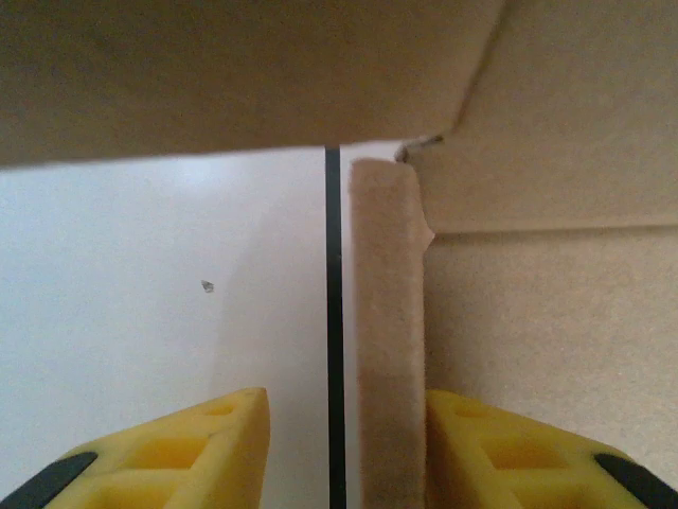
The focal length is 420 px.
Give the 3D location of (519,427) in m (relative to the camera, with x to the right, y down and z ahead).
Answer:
(0.032, 0.030, 0.072)

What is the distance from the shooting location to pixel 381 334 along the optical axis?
7.4 centimetres

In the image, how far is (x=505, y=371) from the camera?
0.10m

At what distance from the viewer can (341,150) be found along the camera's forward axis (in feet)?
0.36

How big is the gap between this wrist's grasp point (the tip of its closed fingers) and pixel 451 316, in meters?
0.04

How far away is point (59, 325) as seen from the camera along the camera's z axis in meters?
0.11

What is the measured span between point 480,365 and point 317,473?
0.156ft

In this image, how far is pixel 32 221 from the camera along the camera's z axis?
0.11 metres

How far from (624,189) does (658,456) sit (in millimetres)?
65

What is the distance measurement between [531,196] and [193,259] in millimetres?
88

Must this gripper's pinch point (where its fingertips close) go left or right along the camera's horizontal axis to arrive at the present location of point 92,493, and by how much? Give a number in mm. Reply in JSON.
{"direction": "left", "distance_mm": 34}

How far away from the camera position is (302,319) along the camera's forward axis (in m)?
0.11

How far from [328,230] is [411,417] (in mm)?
51

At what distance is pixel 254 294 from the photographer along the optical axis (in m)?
0.11

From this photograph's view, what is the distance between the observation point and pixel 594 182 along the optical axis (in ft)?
0.35

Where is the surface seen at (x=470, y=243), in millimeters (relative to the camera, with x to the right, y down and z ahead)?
(34, -3, 107)

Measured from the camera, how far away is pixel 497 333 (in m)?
0.10

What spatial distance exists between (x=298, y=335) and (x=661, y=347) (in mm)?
89

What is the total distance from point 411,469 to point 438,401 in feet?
0.05

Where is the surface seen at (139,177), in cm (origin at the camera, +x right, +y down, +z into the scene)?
(-5.3, -2.1, 11.2)

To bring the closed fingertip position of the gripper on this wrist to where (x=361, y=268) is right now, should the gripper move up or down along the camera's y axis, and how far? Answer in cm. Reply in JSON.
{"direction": "up", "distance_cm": 3.2}

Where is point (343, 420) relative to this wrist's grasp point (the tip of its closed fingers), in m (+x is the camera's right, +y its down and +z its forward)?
(0.000, 0.006, 0.008)
